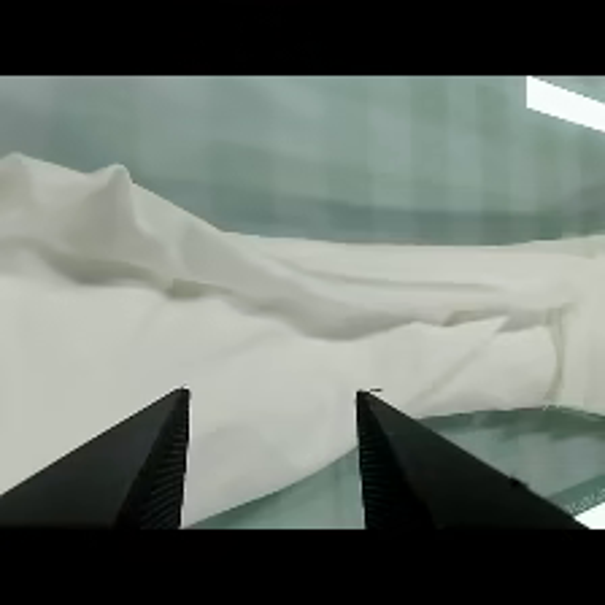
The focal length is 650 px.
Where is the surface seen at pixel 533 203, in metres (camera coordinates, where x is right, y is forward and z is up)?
(0.201, 0.518, 0.087)

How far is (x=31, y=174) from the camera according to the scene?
0.26 meters

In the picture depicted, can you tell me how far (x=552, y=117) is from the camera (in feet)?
1.78

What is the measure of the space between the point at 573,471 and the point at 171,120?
1.431 ft

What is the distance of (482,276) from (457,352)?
0.07 metres

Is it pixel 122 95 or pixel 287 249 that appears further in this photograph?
pixel 287 249

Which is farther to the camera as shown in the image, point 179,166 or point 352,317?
point 352,317

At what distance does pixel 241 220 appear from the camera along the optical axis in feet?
1.08

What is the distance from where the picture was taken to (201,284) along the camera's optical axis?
1.025 ft

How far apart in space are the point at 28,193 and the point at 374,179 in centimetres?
21.0

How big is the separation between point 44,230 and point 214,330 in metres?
0.09

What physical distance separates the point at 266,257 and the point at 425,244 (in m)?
0.14

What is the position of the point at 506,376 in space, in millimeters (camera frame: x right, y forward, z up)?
(156, 452, -44)

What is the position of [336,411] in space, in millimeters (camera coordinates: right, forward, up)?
(30, 357, -54)

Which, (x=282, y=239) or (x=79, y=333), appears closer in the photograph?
(x=79, y=333)

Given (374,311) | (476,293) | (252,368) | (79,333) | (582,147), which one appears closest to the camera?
(79,333)

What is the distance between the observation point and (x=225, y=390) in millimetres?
314

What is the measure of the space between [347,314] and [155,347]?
12.1 cm

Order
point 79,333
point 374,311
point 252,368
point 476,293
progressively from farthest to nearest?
point 476,293 → point 374,311 → point 252,368 → point 79,333

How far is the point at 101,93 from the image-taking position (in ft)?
0.93

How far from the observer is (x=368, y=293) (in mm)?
380

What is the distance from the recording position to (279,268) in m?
0.34

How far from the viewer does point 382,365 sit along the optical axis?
383 mm
